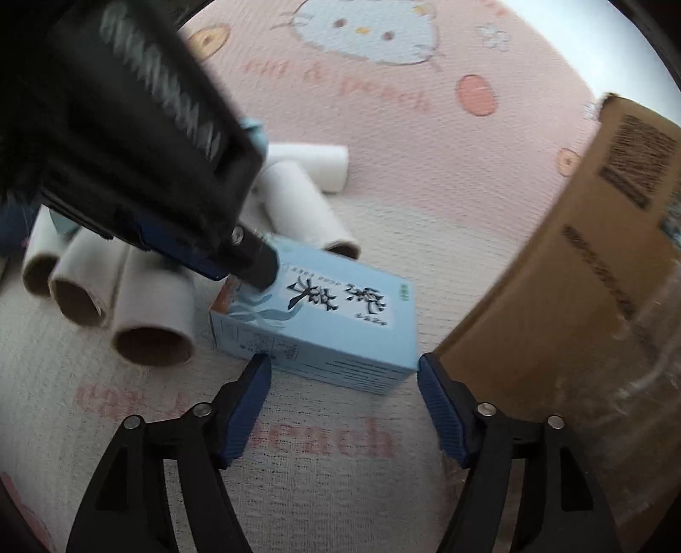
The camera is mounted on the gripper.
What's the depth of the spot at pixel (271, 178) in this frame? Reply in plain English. The spot at pixel (271, 178) is at a depth of 0.201 m.
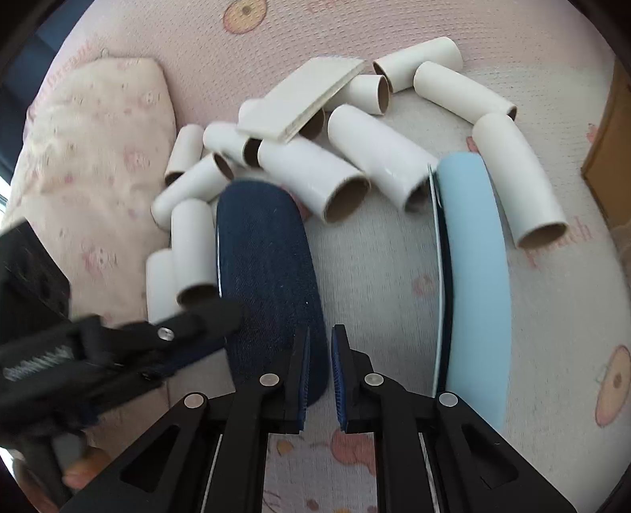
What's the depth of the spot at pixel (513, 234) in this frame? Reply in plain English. The spot at pixel (513, 234) is at a depth of 0.125 m.
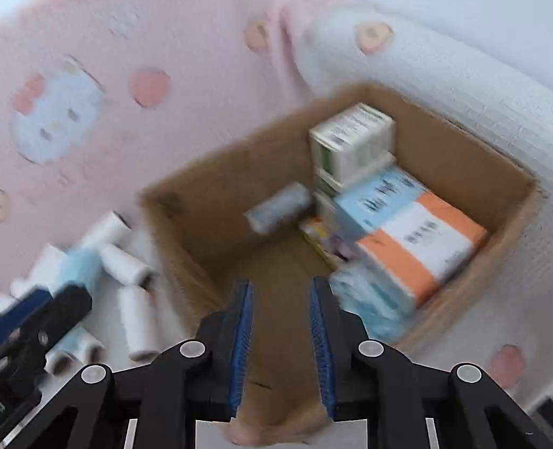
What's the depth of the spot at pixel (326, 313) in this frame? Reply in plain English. The spot at pixel (326, 313) is at a depth of 0.097 m.
